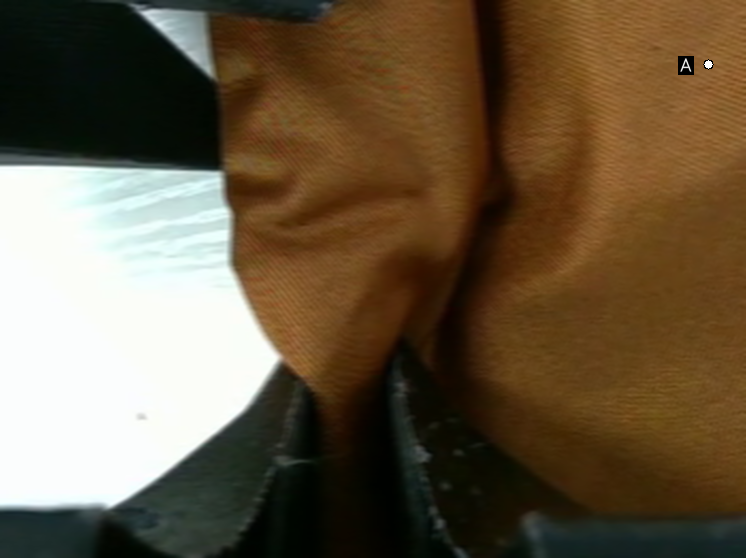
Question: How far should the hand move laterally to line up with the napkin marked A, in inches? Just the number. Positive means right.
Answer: 2.0

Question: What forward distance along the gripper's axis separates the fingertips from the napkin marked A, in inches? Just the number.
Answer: 0.7

